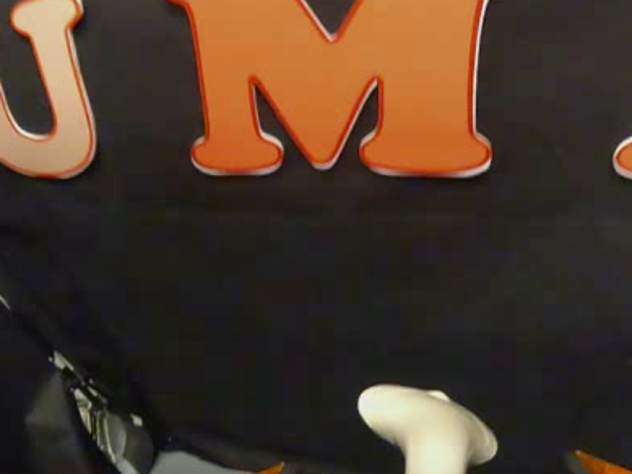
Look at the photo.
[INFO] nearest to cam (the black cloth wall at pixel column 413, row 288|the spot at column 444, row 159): spot at column 444, row 159
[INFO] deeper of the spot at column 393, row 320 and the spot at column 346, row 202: spot at column 393, row 320
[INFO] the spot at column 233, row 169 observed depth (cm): 71.8
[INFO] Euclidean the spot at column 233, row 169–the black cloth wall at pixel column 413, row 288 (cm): 32.9
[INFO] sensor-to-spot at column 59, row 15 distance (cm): 61.3
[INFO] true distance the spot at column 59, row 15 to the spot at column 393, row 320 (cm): 73.3
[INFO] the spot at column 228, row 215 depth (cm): 77.1
